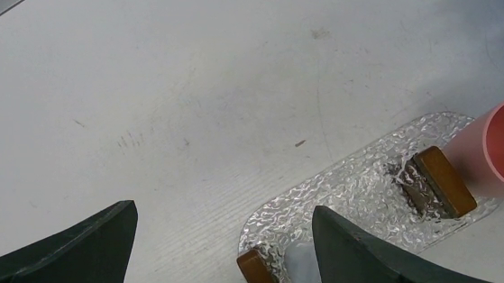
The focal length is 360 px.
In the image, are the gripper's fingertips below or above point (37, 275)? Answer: above
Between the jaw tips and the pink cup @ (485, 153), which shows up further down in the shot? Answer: the jaw tips
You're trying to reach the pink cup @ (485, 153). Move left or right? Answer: right
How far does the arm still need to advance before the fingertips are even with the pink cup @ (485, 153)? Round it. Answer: 0.09 meters
